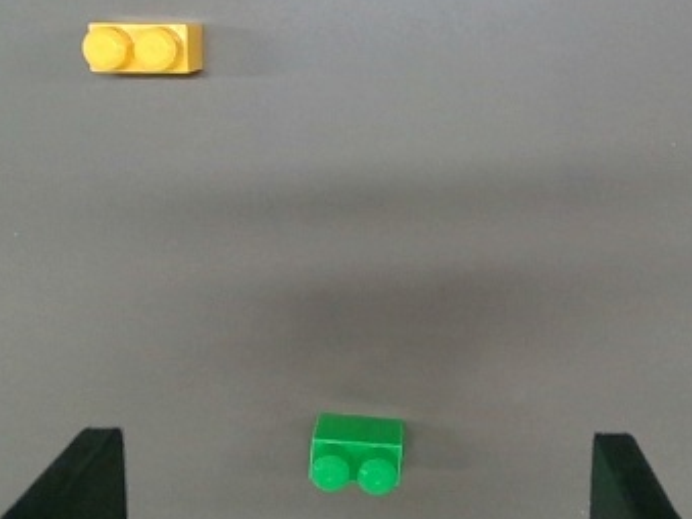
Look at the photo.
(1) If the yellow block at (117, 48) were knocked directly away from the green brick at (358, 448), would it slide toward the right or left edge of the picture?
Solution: left
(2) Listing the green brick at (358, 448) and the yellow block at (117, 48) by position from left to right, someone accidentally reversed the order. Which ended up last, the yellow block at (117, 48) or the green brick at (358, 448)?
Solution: the yellow block
